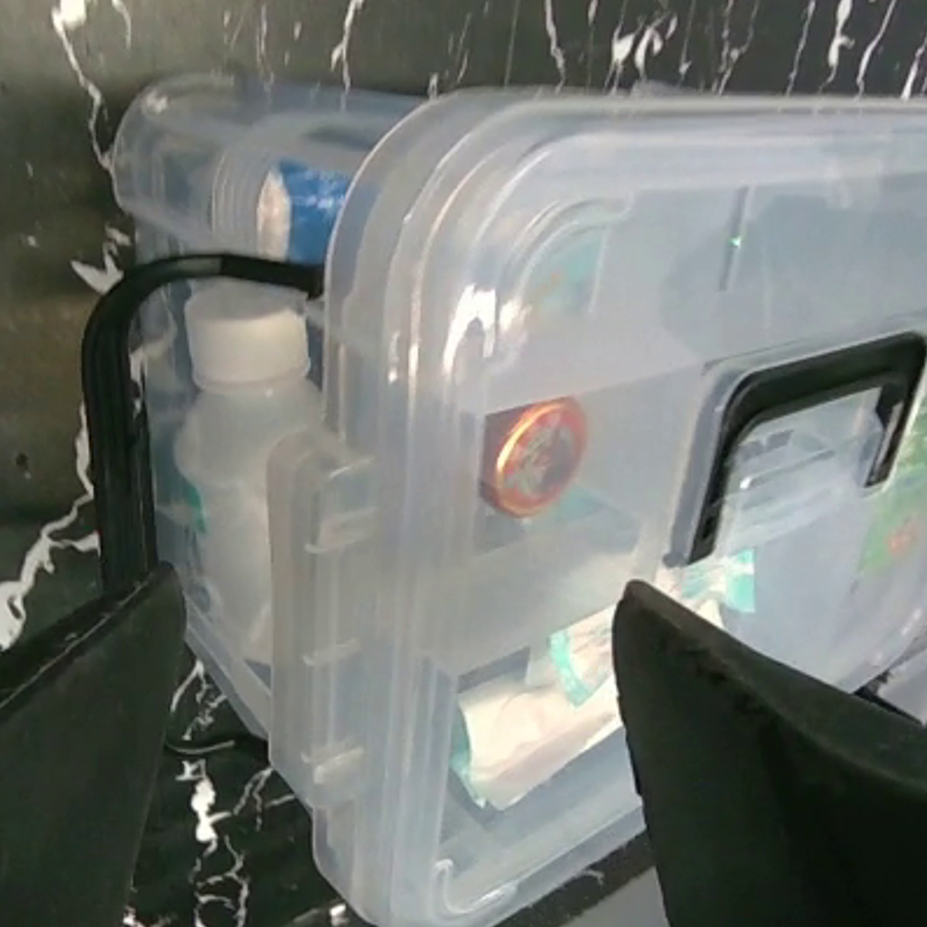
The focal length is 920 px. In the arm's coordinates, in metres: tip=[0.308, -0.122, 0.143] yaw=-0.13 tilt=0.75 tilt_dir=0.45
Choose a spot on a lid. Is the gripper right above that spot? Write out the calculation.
Lid: pixel (697, 346)
Spot straight below the gripper: (392, 591)
Error right in the image ≈ 0.060 m
Error up in the image ≈ 0.031 m
Image right, in the arm's axes = (cos(yaw), sin(yaw)) = (cos(-0.13), sin(-0.13)) = (0.992, -0.130)
Image up, in the arm's axes = (-sin(yaw), cos(yaw)) = (0.130, 0.992)
Move = error right × image right + error up × image up = 0.060 × (0.992, -0.130) + 0.031 × (0.130, 0.992) = (0.064, 0.023) m
Target = tip + move = (0.308, -0.122) + (0.064, 0.023) = (0.372, -0.099) m
Length of the move = √(0.064² + 0.023²) = 0.068 m
Lined up (within 0.02 m)? 0.068 ≥ 0.02, so no
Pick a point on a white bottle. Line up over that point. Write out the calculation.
White bottle: pixel (246, 330)
Spot straight below the gripper: (392, 591)
Error right in the image ≈ 0.022 m (as if seen from straight overhead; perspective puts the point's pixel left of the landing spot)
Error up in the image ≈ 0.017 m
Image right, in the arm's axes = (cos(yaw), sin(yaw)) = (cos(-0.13), sin(-0.13)) = (0.992, -0.130)
Image up, in the arm's axes = (-sin(yaw), cos(yaw)) = (0.130, 0.992)
Move = error right × image right + error up × image up = 0.022 × (0.992, -0.130) + 0.017 × (0.130, 0.992) = (0.024, 0.014) m
Target = tip + move = (0.308, -0.122) + (0.024, 0.014) = (0.332, -0.108) m
Length of the move = √(0.024² + 0.014²) = 0.028 m
Already lined up (within 0.02 m)? 0.028 ≥ 0.02, so no
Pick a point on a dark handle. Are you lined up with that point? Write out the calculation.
Dark handle: pixel (883, 365)
Spot straight below the gripper: (392, 591)
Error right in the image ≈ 0.125 m
Error up in the image ≈ 0.014 m
Image right, in the arm's axes = (cos(yaw), sin(yaw)) = (cos(-0.13), sin(-0.13)) = (0.992, -0.130)
Image up, in the arm's axes = (-sin(yaw), cos(yaw)) = (0.130, 0.992)
Move = error right × image right + error up × image up = 0.125 × (0.992, -0.130) + 0.014 × (0.130, 0.992) = (0.126, -0.002) m
Target = tip + move = (0.308, -0.122) + (0.126, -0.002) = (0.434, -0.124) m
Length of the move = √(0.126² + (-0.002)²) = 0.126 m
Lined up (within 0.02 m)? 0.126 ≥ 0.02, so no
